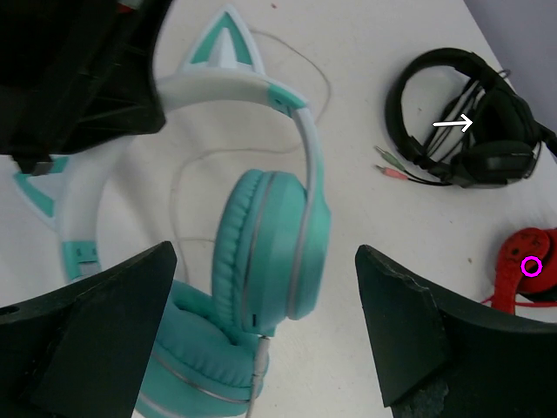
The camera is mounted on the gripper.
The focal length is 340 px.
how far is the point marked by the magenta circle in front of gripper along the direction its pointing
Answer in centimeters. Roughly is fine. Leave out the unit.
12
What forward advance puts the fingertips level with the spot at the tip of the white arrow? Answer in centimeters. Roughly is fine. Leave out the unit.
29
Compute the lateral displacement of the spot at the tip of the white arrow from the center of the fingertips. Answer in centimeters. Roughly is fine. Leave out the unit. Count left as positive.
-25
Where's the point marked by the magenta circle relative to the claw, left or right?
right
